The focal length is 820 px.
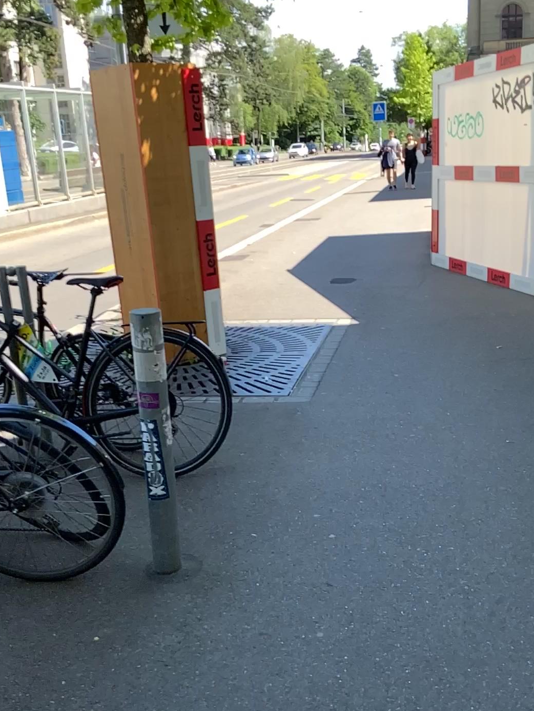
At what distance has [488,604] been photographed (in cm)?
254

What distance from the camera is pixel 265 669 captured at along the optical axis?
7.63 feet

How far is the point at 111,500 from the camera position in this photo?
112 inches

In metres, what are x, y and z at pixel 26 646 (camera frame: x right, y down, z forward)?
(-0.75, 0.91, 2.55)

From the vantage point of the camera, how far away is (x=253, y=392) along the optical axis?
197 inches

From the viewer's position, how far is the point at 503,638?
92.7 inches

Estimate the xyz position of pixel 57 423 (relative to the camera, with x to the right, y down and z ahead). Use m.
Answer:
(-0.70, 0.23, 2.78)

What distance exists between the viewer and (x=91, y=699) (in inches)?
89.0

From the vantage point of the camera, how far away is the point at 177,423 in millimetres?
4453

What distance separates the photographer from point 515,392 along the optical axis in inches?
180

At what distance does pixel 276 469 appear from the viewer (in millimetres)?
3784

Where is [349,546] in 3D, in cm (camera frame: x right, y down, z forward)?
(31, 71, 300)

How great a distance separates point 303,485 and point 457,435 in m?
0.91

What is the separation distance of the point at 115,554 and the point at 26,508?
372mm
